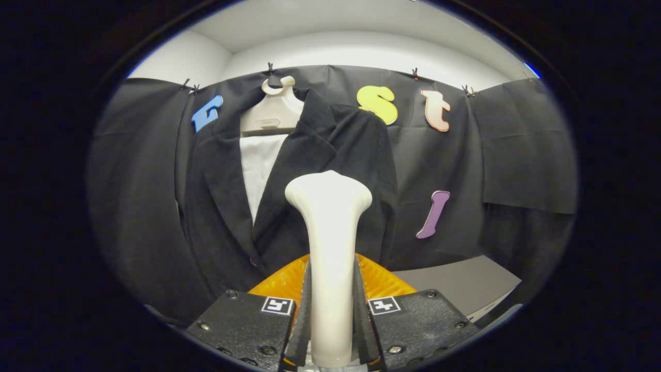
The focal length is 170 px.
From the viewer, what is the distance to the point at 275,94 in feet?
0.80

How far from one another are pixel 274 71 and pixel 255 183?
85.1 centimetres

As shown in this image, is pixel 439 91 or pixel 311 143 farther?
pixel 439 91

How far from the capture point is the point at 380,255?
236mm

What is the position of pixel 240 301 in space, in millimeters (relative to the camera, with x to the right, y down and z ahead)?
(-46, 62, 56)

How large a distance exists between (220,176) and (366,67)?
889mm

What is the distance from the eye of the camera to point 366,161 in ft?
0.79

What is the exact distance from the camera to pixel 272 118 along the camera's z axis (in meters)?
0.24

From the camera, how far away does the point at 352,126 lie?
0.25 meters

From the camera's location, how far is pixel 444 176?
2.277 feet

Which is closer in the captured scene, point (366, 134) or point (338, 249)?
point (338, 249)

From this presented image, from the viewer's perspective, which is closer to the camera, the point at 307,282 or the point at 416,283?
the point at 307,282

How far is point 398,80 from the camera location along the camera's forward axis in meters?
0.63

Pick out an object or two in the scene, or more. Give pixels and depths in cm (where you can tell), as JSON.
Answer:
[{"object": "white garment steamer", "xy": [329, 227], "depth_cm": 12.9}, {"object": "white hanger", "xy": [272, 108]}, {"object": "white shirt", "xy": [258, 165], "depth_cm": 23.1}, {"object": "dark corduroy jacket", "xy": [319, 167], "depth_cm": 22.4}]

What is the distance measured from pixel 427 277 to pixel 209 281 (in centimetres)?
60.0

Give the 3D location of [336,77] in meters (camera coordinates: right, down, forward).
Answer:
(0.011, -0.637, 0.630)

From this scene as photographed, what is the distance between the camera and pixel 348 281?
106mm

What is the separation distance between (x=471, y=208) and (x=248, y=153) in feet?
3.28
